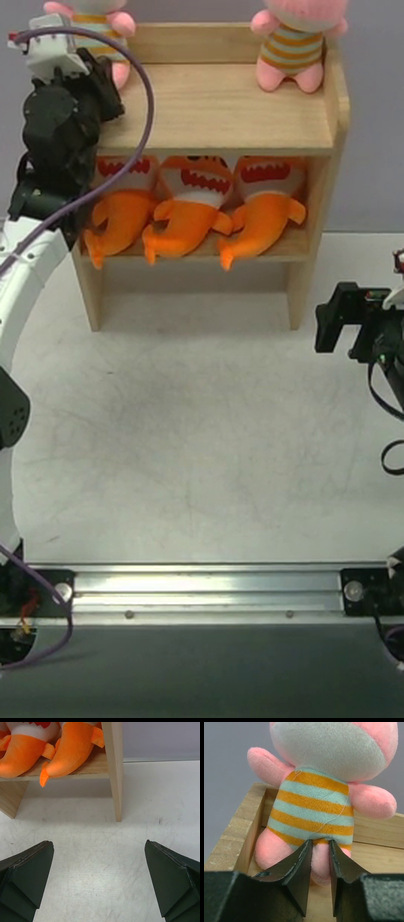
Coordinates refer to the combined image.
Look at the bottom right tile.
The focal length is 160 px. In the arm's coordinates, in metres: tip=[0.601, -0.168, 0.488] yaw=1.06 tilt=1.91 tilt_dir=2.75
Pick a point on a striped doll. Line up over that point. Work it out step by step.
Striped doll: pixel (315, 809)
Going straight down, the gripper lands at: (321, 842)
Offset right in the image ~ -0.014 m
Offset up in the image ~ -0.001 m
Image right, in the arm's axes = (cos(yaw), sin(yaw)) = (cos(1.06), sin(1.06)) = (0.489, 0.872)
Image up, in the arm's axes = (-sin(yaw), cos(yaw)) = (-0.872, 0.489)
Move = offset right * image right + offset up * image up = -0.014 * (0.489, 0.872) + (-0.001) * (-0.872, 0.489) = (-0.006, -0.013) m
New position = tip + move = (0.601, -0.168) + (-0.006, -0.013) = (0.595, -0.181) m
Length of the move = sqrt((-0.006)**2 + (-0.013)**2) = 0.014 m
Lined up before the move (within 0.02 m)? 0.014 < 0.02, so yes
